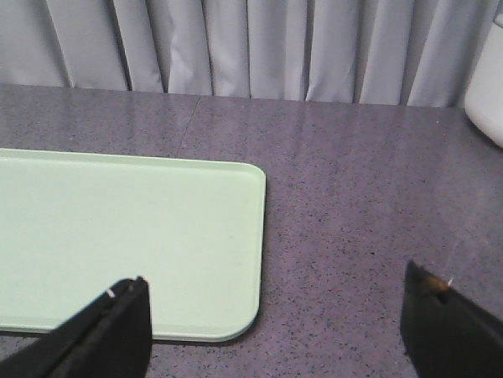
How far is the tray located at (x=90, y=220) in front of your fingers, counting only the direction they point?
Close to 298 millimeters.
Camera view: the tray left or right of the gripper?
Left, I think.
